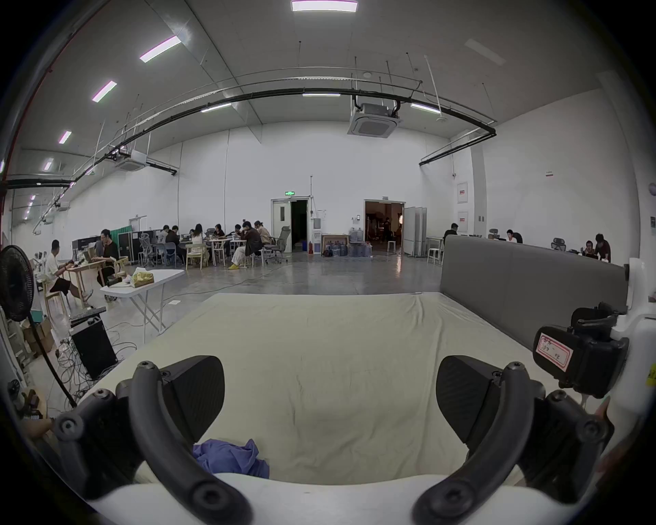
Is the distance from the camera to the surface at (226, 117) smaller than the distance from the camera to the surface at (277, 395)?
no

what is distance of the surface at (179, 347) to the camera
0.72 meters

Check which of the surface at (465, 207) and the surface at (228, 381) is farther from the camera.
the surface at (465, 207)

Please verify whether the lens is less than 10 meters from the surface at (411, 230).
yes

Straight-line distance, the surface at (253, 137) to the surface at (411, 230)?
7.18 meters

